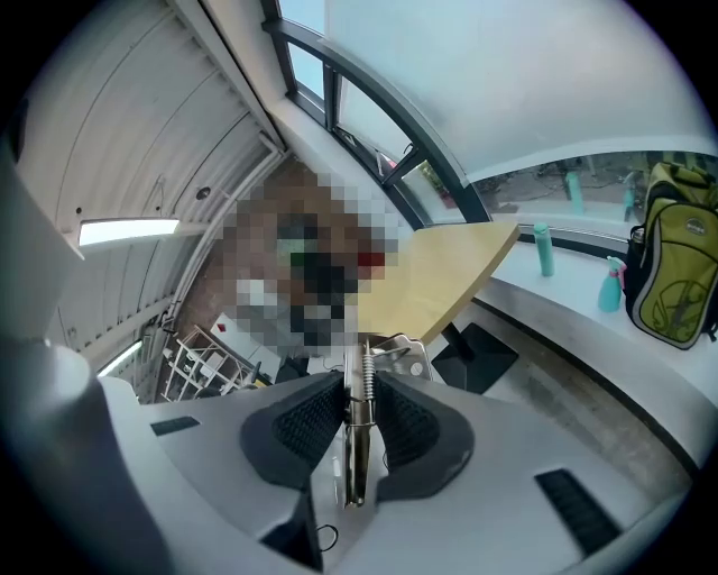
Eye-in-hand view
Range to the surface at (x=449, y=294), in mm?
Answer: 398 millimeters
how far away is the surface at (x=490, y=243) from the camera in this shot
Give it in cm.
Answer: 39.4 centimeters
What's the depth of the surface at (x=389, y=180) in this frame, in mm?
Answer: 1462 millimeters
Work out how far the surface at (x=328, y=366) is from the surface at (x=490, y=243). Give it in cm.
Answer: 206.0 centimeters
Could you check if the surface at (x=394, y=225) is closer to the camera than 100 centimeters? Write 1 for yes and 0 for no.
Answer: 0
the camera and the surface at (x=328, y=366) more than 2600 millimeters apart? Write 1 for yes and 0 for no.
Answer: 0
